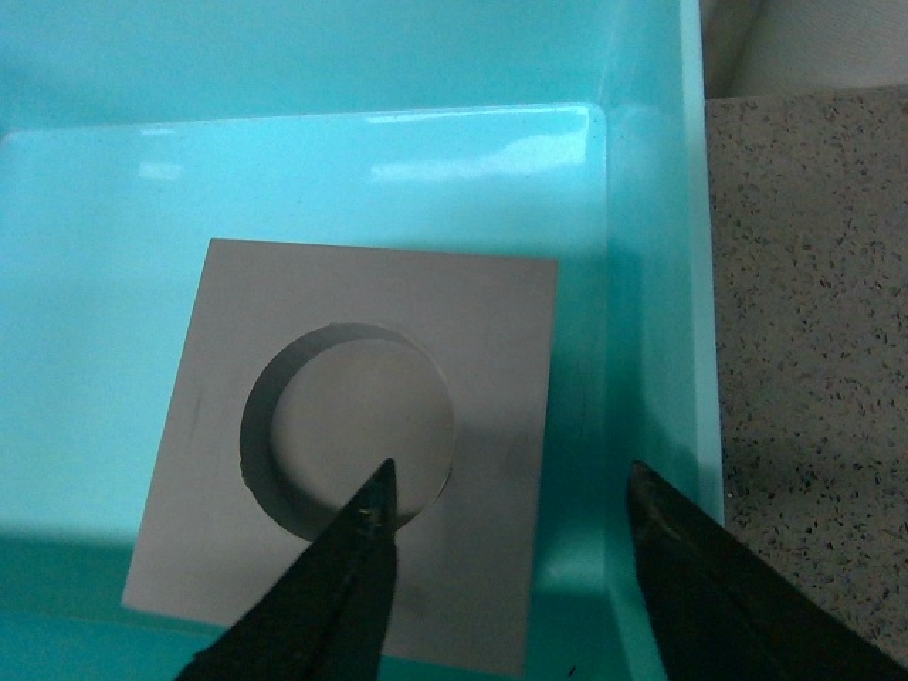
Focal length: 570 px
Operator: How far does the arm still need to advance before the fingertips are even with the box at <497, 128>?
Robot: 174 millimeters
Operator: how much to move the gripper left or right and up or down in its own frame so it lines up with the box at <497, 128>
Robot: right by 9 millimeters and up by 31 millimeters
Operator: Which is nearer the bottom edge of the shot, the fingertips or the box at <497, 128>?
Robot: the fingertips
